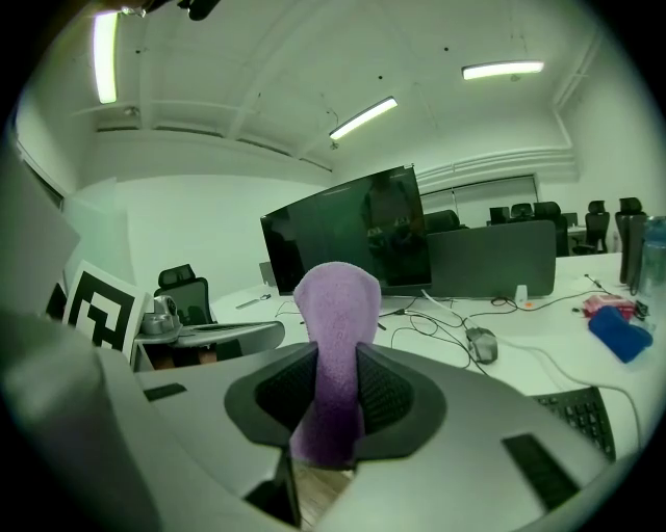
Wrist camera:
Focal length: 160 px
[request] What's nearer the camera in this picture, the point at 460,201 or the cloth at 335,344?
[reply] cloth at 335,344
[request] What's nearer the camera in this picture, the point at 392,151 or the point at 428,330?
[reply] point at 428,330
[request] What's nearer the camera in this picture, the point at 405,212 or the point at 233,155?
[reply] point at 405,212
